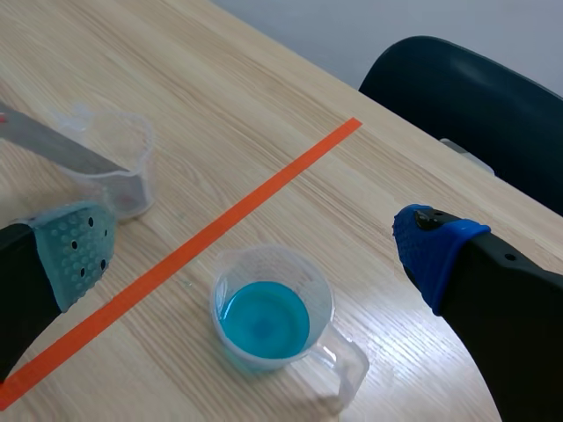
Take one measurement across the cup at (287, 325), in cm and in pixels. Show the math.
True span ≈ 9.3 cm
Endpoints: (271, 369), (312, 263)
Span in the image = √((312 - 271)² + (369 - 263)²) = 114 px
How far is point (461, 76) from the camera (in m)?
0.548
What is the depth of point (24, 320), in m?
0.082
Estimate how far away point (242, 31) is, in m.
0.626
